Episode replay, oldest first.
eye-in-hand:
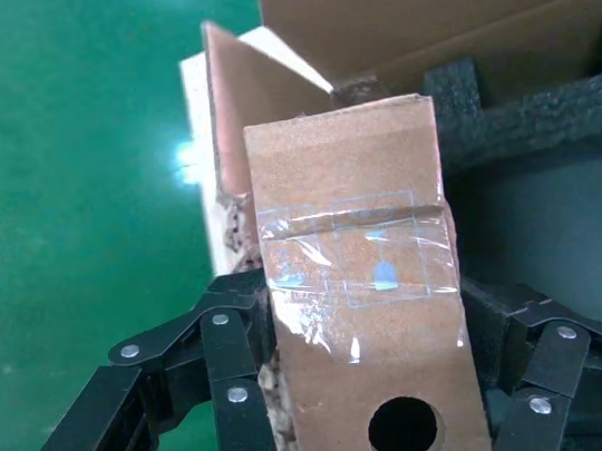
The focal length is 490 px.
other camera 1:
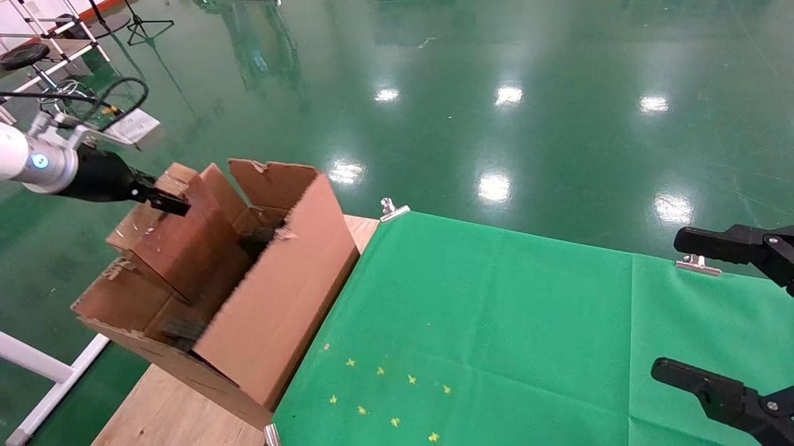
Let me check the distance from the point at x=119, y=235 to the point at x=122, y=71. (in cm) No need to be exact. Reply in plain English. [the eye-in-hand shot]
Straight-line distance, the point at x=119, y=235 to the point at x=122, y=71: 17 cm.
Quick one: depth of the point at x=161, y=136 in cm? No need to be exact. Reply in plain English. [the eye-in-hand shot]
The point at x=161, y=136 appears at a camera distance of 50 cm.
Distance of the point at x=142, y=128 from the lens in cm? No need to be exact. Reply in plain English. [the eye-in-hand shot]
The point at x=142, y=128 has a depth from the camera of 51 cm.
